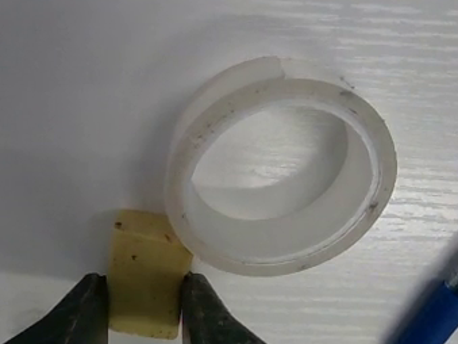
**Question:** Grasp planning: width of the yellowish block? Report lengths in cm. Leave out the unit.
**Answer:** 1.9

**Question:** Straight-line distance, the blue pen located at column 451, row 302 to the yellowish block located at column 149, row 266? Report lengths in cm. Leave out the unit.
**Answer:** 8.5

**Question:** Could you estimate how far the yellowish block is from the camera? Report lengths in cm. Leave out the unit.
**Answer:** 13.6

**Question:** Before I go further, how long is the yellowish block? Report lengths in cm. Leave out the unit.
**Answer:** 3.3

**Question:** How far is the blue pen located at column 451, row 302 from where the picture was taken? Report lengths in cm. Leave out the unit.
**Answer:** 14.6

